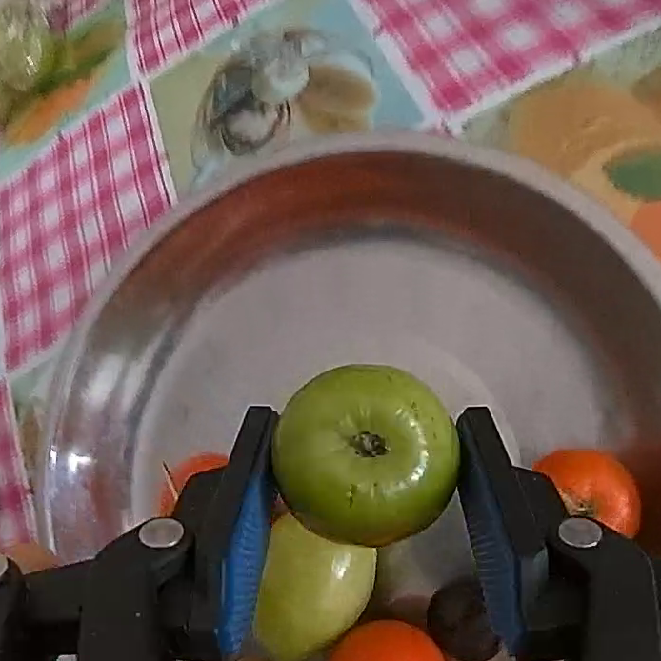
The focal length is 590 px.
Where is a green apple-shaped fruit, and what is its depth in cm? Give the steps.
Position in the image: (367, 446)
Edge pixels: (273, 441), (458, 466)
Span in pixels = √((458 - 273)² + (466 - 441)²) = 187 px
Real span ≈ 3.4 cm
Depth = focal length × real span / span in pixels = 590 × 3.4 / 187 = 10.7 cm
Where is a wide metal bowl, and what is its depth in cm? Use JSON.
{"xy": [436, 257], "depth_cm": 19.8}
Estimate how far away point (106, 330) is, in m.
0.206
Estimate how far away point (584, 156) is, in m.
0.199
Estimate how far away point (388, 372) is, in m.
0.112
